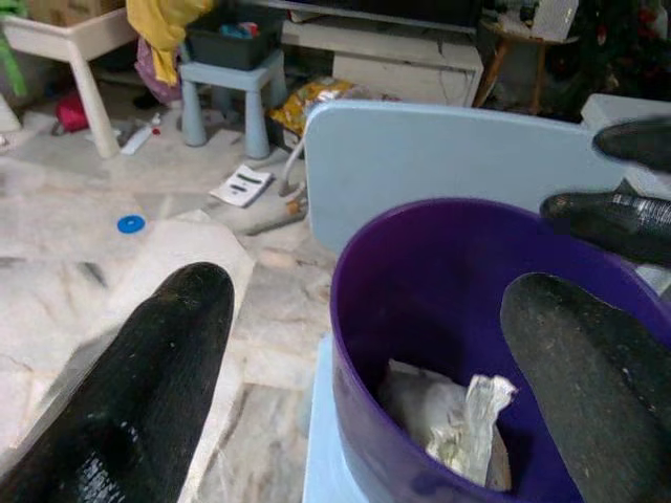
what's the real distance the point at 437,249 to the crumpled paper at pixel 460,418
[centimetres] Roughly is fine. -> 19
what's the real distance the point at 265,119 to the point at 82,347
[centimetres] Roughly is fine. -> 92
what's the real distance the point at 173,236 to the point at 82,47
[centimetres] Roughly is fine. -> 59
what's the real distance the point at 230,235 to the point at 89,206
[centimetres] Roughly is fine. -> 42
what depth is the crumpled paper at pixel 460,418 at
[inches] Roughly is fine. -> 18
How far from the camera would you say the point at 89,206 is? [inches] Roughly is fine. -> 48
